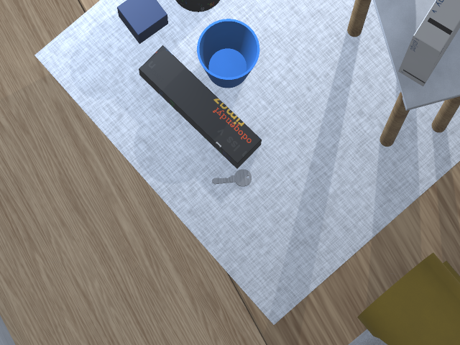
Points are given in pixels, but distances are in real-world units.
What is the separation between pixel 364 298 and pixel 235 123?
0.28 meters

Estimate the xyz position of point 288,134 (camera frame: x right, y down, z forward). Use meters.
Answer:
(0.078, -0.050, 2.432)

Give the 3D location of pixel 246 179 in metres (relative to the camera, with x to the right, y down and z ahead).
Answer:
(0.021, 0.009, 2.417)

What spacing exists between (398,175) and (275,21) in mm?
265

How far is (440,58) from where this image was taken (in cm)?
214.2

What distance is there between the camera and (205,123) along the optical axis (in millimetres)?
2395

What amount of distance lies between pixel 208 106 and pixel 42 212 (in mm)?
806

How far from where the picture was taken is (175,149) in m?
2.43

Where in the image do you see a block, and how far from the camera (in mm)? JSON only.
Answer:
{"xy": [142, 17], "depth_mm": 2410}

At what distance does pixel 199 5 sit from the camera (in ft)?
7.95

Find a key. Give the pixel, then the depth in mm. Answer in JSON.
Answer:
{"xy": [236, 178], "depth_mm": 2417}

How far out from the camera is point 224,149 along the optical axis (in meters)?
2.39

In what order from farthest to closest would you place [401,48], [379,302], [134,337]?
[134,337] → [401,48] → [379,302]

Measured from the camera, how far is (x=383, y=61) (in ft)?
8.04

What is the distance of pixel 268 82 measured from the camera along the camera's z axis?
244.5cm

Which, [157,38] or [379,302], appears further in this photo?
[157,38]

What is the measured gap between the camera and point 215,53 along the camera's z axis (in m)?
2.45

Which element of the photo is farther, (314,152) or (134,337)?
(134,337)

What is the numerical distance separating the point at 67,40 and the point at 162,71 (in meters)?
0.14
